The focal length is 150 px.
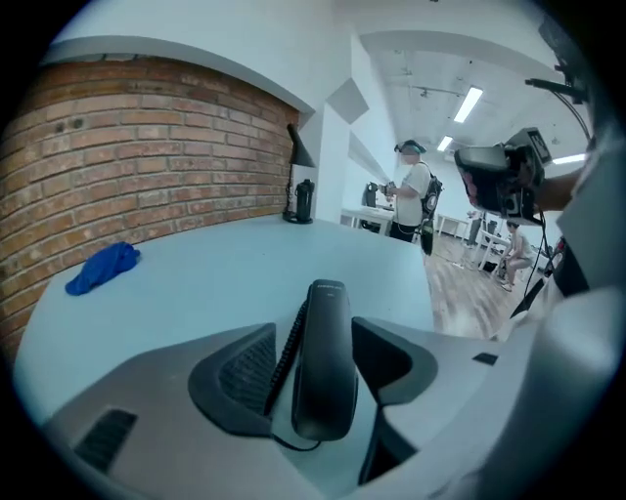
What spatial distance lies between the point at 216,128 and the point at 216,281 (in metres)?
0.619

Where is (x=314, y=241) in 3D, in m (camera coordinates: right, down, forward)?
(0.004, -0.025, 0.516)

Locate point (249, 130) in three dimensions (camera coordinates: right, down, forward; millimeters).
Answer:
(-302, -567, 560)

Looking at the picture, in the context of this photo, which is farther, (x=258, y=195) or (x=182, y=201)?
(x=258, y=195)

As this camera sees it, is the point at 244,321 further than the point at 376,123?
No

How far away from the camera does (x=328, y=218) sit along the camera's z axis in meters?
1.065

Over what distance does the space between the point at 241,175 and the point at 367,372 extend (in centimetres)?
78.5

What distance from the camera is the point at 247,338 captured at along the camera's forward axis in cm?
6.4

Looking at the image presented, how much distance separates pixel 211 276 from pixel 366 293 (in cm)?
32.6

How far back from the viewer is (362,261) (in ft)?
1.353

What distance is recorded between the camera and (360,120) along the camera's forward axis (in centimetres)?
118.1

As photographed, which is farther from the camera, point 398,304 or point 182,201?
point 182,201

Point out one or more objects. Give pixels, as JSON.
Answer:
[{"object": "handset", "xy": [326, 361]}]

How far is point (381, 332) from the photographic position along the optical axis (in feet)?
0.221

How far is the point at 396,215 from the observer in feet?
4.470

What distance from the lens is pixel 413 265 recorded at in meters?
0.418

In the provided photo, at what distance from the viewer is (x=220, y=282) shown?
0.873ft

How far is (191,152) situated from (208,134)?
0.349 feet
